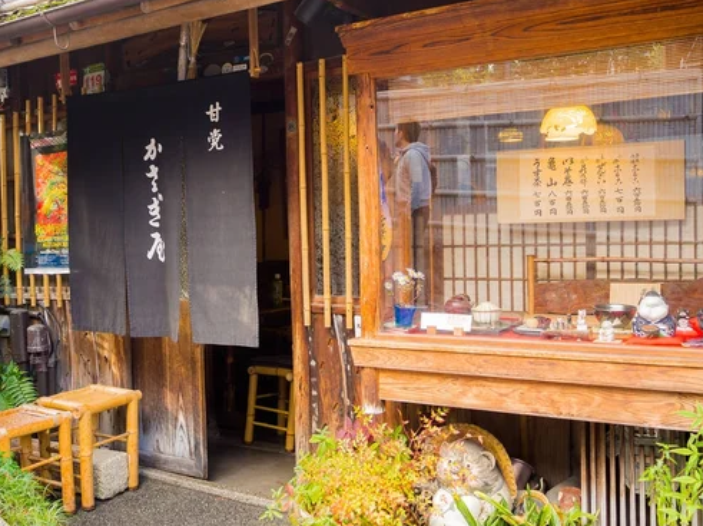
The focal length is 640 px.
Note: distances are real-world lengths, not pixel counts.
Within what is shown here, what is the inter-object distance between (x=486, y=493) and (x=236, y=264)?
109 inches

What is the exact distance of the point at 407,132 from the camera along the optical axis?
16.6 ft

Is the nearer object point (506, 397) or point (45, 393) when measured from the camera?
point (506, 397)

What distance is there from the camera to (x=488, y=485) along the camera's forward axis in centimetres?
484

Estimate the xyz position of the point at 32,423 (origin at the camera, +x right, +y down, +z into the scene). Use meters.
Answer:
(-2.83, 1.42, 5.61)

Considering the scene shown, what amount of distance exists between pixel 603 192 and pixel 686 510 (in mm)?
2820

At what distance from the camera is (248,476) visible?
268 inches

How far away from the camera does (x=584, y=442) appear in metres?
4.72

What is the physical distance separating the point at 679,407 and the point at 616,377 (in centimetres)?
38

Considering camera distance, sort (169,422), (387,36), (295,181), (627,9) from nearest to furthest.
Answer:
(627,9), (387,36), (295,181), (169,422)

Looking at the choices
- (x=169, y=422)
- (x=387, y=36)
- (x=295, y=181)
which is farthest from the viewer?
(x=169, y=422)

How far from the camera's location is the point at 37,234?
7508mm

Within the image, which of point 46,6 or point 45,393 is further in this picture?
point 45,393

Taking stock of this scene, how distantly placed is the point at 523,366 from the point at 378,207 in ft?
5.36

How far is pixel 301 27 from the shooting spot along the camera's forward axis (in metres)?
5.83

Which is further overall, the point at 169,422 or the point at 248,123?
the point at 169,422

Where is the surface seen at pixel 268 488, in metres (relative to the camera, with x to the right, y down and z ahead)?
(-0.84, 2.28, 6.47)

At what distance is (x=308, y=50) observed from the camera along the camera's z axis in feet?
19.2

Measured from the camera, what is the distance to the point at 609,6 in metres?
4.06

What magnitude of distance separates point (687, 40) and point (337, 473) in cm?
360

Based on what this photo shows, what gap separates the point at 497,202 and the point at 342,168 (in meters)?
1.40

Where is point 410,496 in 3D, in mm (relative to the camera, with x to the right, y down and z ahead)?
(413, 1648, 4531)

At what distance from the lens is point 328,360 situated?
585 centimetres
